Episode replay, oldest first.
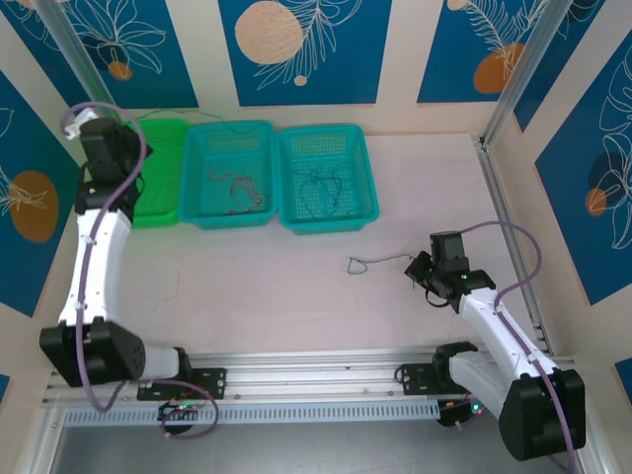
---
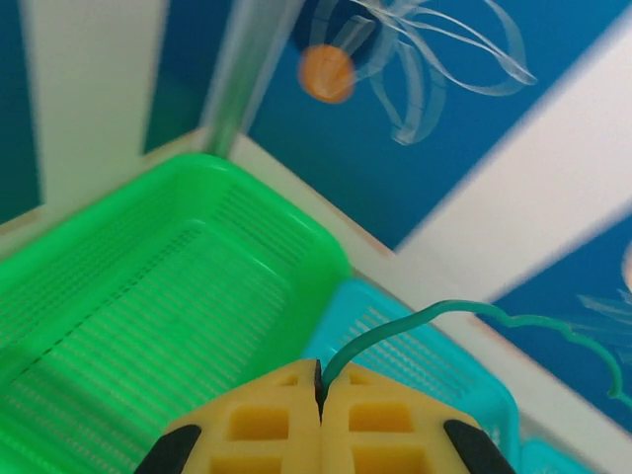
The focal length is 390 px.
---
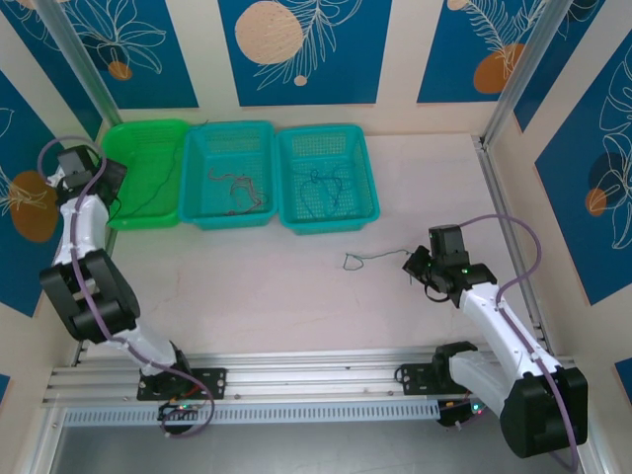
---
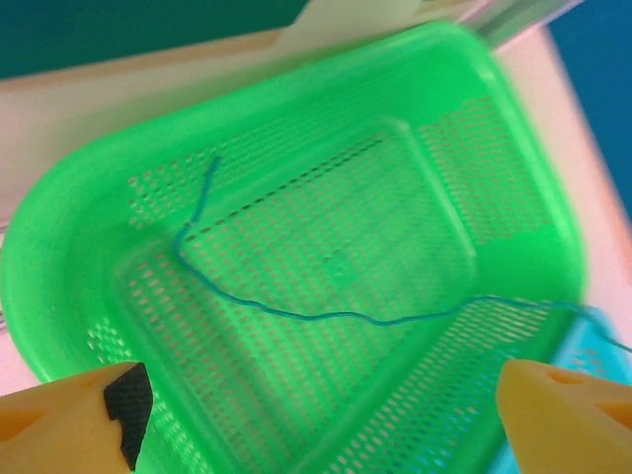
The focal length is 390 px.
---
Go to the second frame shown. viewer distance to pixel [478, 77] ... 35.1 cm
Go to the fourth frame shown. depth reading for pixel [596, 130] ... 31.5 cm
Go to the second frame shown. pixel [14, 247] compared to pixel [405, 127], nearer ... pixel [14, 247]
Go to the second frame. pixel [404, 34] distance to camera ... 36.0 cm
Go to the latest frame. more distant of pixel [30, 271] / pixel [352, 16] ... pixel [352, 16]
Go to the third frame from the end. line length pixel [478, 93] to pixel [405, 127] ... 7.7 cm
